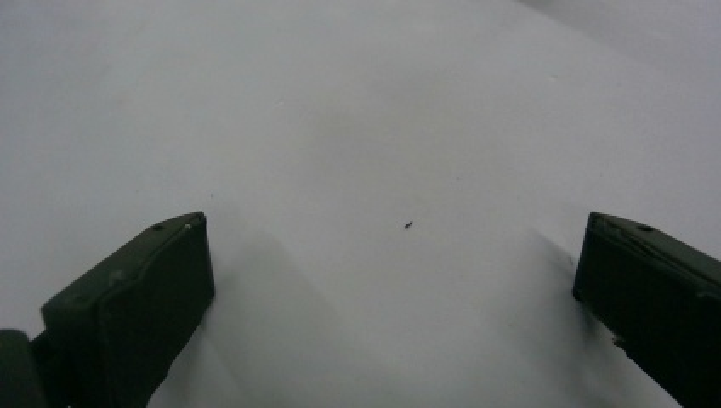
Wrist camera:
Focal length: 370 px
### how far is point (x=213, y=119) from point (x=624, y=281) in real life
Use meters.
0.119 m.

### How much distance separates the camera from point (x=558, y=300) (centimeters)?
9.5 cm.

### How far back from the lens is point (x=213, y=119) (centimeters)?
12.1 cm.

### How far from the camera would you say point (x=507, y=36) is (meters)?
0.137 m.

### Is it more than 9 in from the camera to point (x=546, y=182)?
No.

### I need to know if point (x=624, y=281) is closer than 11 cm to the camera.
Yes.

